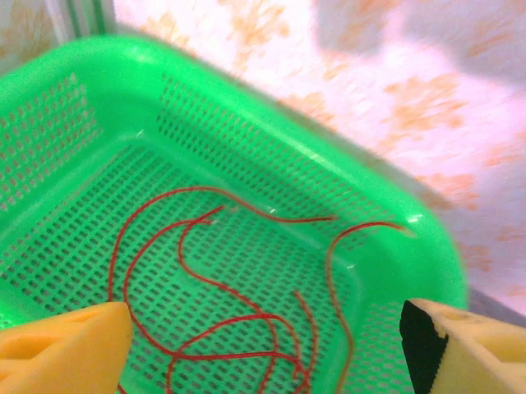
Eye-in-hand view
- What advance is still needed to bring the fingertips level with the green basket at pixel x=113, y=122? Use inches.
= 9.9
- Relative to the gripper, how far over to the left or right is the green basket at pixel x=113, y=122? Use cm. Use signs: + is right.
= -15.1
